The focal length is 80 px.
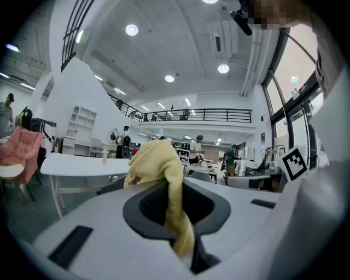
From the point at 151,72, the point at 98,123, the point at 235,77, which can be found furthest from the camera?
the point at 151,72

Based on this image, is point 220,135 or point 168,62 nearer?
point 168,62

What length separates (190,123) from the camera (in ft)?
15.798

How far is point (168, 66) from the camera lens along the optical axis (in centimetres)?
440.7

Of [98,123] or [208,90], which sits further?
[208,90]

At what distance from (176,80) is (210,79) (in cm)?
244.1

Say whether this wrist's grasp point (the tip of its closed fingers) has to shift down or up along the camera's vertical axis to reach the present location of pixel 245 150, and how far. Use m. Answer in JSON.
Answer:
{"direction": "down", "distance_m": 0.581}

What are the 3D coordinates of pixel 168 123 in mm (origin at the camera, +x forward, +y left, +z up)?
(5438, 367, 1020)

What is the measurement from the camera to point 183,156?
511.1 centimetres

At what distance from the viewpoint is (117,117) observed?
3679mm

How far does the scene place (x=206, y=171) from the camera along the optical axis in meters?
1.652

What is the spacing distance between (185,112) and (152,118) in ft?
9.534

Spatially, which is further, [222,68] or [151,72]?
[151,72]

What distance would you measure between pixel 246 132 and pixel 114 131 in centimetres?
674.3

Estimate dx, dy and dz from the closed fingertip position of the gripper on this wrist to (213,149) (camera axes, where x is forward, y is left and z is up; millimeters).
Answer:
(8692, -4374, -1191)

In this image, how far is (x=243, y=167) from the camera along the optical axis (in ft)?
10.793

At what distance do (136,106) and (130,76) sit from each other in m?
3.915

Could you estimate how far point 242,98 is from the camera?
3.989 meters

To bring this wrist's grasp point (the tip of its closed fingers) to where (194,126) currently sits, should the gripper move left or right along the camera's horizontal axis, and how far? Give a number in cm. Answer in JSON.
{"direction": "right", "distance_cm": 114.5}

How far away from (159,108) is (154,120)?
322.9 cm

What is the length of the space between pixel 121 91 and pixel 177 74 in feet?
19.265

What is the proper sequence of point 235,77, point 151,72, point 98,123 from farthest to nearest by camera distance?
point 151,72
point 235,77
point 98,123

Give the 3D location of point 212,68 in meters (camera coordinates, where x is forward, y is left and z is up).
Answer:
(3.945, -2.361, 4.299)

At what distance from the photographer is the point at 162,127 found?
5.688m

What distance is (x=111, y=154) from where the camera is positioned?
3024 mm

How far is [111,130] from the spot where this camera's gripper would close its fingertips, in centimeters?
454.6

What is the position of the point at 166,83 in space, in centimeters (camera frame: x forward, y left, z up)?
(589.2, 65.9, 443.0)
